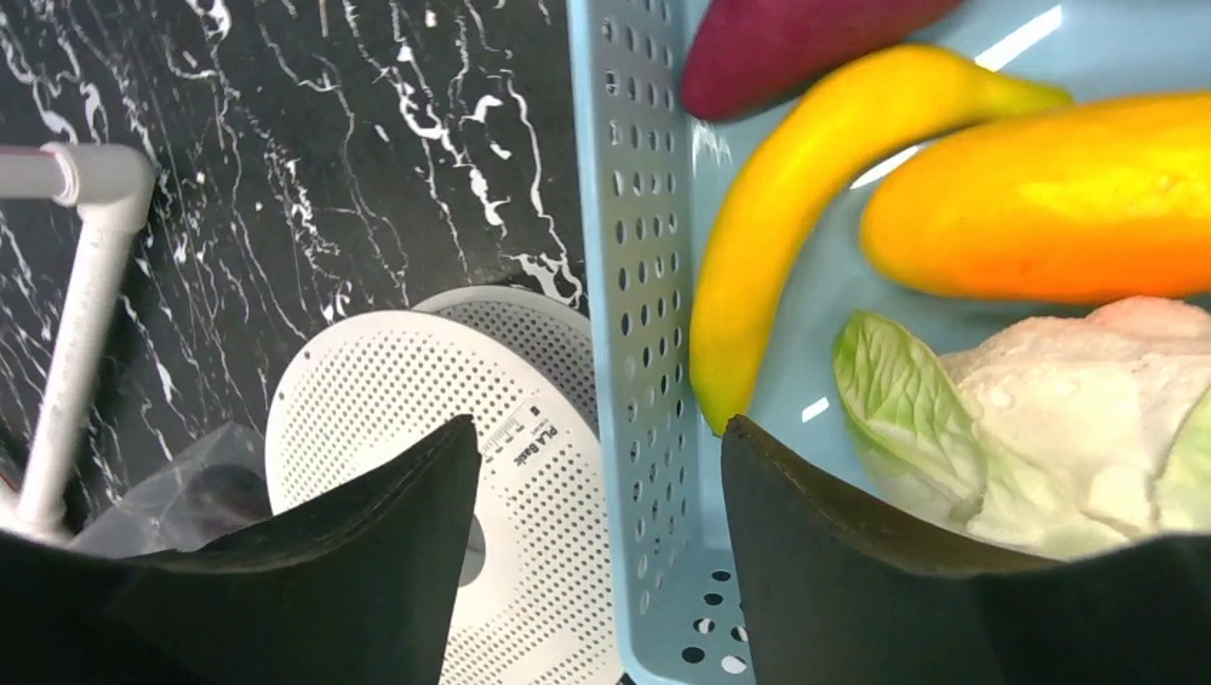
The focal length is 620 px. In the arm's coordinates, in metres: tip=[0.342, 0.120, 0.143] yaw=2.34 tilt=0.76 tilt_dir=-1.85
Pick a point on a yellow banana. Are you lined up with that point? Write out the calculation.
Yellow banana: at (800, 184)
Where the gripper would land, going straight down: (704, 346)
Error right in the image ≈ 0.031 m
Error up in the image ≈ 0.058 m
Image right, in the arm's axes = (cos(yaw), sin(yaw)) = (cos(2.34), sin(2.34)) = (-0.696, 0.718)
Image up, in the arm's axes = (-sin(yaw), cos(yaw)) = (-0.718, -0.696)
Move = error right * image right + error up * image up = 0.031 * (-0.696, 0.718) + 0.058 * (-0.718, -0.696) = (-0.063, -0.018) m
Target = tip + move = (0.342, 0.120) + (-0.063, -0.018) = (0.279, 0.102) m
Length of the move = sqrt((-0.063)^2 + (-0.018)^2) = 0.066 m
Lined up (within 0.02 m)? 0.066 >= 0.02, so no
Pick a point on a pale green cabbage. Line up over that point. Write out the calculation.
Pale green cabbage: at (1057, 413)
Where the gripper would land, going straight down: (704, 346)
Error right in the image ≈ 0.102 m
Error up in the image ≈ 0.002 m
Image right, in the arm's axes = (cos(yaw), sin(yaw)) = (cos(2.34), sin(2.34)) = (-0.696, 0.718)
Image up, in the arm's axes = (-sin(yaw), cos(yaw)) = (-0.718, -0.696)
Move = error right * image right + error up * image up = 0.102 * (-0.696, 0.718) + 0.002 * (-0.718, -0.696) = (-0.072, 0.072) m
Target = tip + move = (0.342, 0.120) + (-0.072, 0.072) = (0.270, 0.192) m
Length of the move = sqrt((-0.072)^2 + 0.072^2) = 0.102 m
Lined up before moving (within 0.02 m)? 0.102 >= 0.02, so no
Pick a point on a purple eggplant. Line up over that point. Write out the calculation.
Purple eggplant: at (786, 43)
Where the gripper would land, going straight down: (704, 346)
Error right in the image ≈ 0.025 m
Error up in the image ≈ 0.101 m
Image right, in the arm's axes = (cos(yaw), sin(yaw)) = (cos(2.34), sin(2.34)) = (-0.696, 0.718)
Image up, in the arm's axes = (-sin(yaw), cos(yaw)) = (-0.718, -0.696)
Move = error right * image right + error up * image up = 0.025 * (-0.696, 0.718) + 0.101 * (-0.718, -0.696) = (-0.090, -0.052) m
Target = tip + move = (0.342, 0.120) + (-0.090, -0.052) = (0.252, 0.068) m
Length of the move = sqrt((-0.090)^2 + (-0.052)^2) = 0.104 m
Lined up before moving (within 0.02 m)? 0.104 >= 0.02, so no
